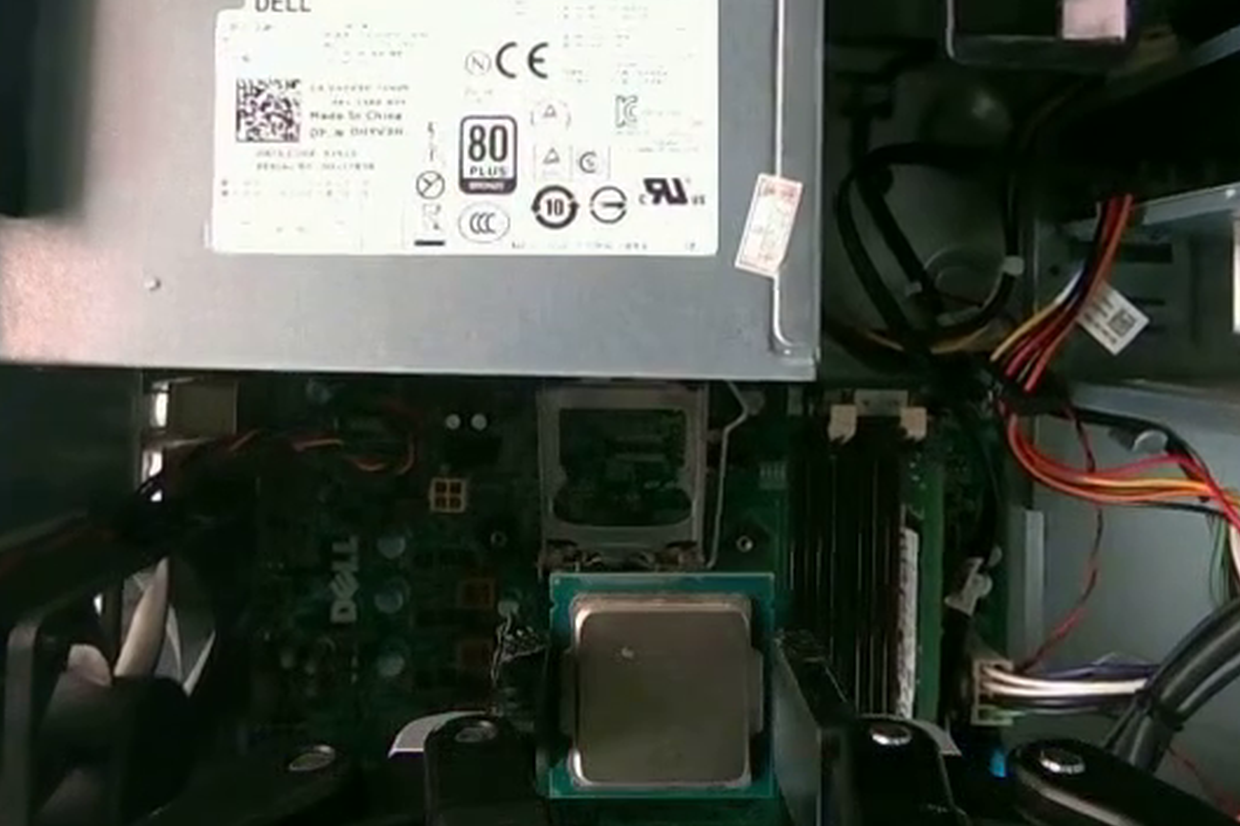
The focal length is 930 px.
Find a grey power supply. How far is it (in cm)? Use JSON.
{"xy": [401, 106], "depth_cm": 14.2}
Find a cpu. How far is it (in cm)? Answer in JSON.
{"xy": [665, 686], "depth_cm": 15.2}
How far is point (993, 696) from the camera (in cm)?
25.7
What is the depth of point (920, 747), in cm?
10.7
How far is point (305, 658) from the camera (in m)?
0.279
